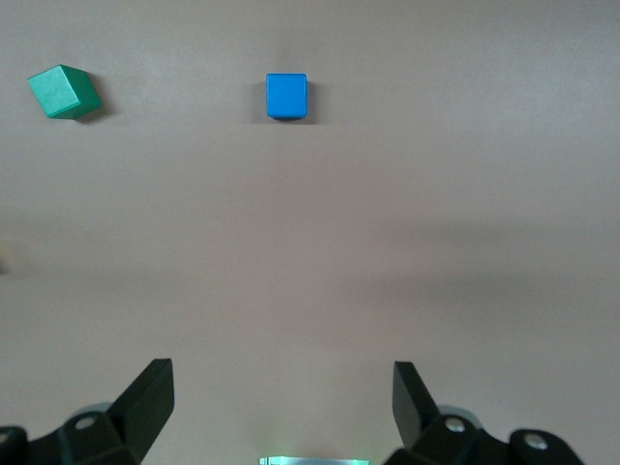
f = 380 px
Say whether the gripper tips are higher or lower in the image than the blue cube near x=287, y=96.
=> The gripper tips are lower in the image.
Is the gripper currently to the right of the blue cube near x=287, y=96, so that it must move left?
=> yes
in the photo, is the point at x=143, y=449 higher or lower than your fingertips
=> In the photo, the point at x=143, y=449 appears lower than the fingertips.
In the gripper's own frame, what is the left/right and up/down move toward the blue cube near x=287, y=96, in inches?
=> Shift 0.7 inches to the left and 7.6 inches up.
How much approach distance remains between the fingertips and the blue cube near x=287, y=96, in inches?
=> 12.4 inches ahead.
